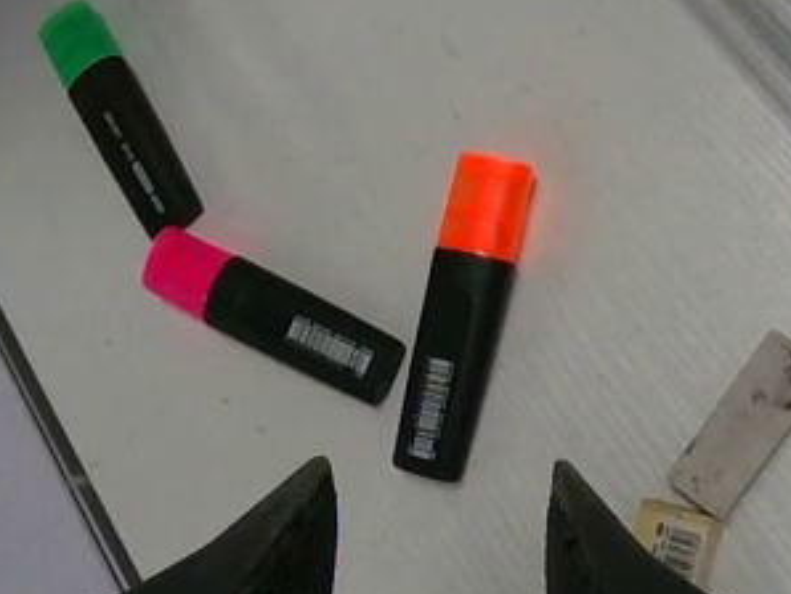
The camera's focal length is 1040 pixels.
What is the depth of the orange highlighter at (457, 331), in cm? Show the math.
Real size ≈ 10.4 cm
Edge pixels: (424, 473), (500, 156)
Size in pixels = sqrt((500 - 424)^2 + (473 - 156)^2) = 326 px
Depth = focal length * real size / size in pixels = 1040 * 10.4 / 326 = 33.2 cm
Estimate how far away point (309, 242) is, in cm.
37.3
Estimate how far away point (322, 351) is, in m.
0.35
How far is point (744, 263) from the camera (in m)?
0.32
